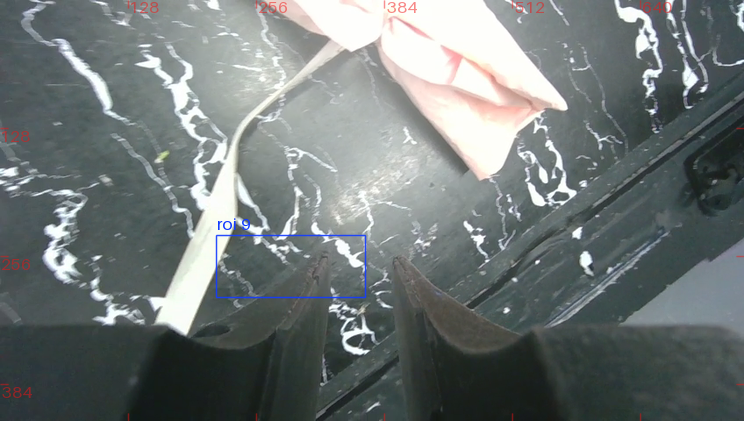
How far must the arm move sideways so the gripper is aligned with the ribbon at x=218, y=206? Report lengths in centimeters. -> left: 10.5cm
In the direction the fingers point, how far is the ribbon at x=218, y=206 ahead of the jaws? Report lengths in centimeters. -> 9.9cm
